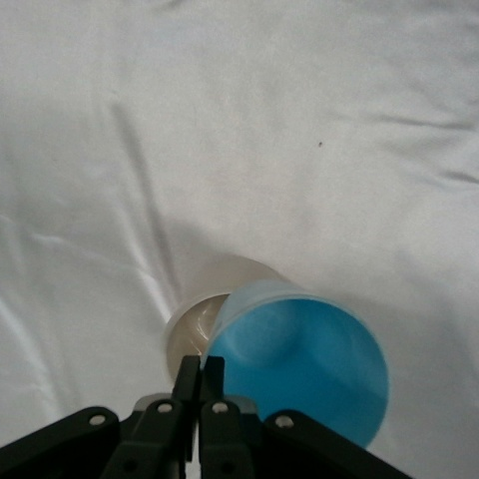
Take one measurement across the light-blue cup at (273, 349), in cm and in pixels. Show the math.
True size ≈ 7.8 cm
Edges: (212, 332), (387, 381)
Size in pixels = √((387 − 212)² + (381 − 332)²) = 182 px
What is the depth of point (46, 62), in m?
0.285
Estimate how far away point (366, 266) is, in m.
0.310
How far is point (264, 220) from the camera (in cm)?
30.5
